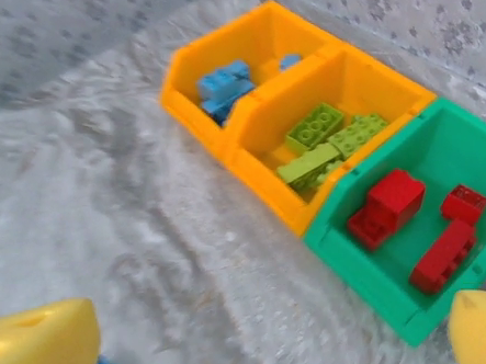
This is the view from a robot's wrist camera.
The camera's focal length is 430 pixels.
Give me the width of the red lego at x=454, y=245, please. (Unit: inches) Just the number.
1
Longest visible extent of the red lego at x=454, y=245 in inches? Just the number.
3
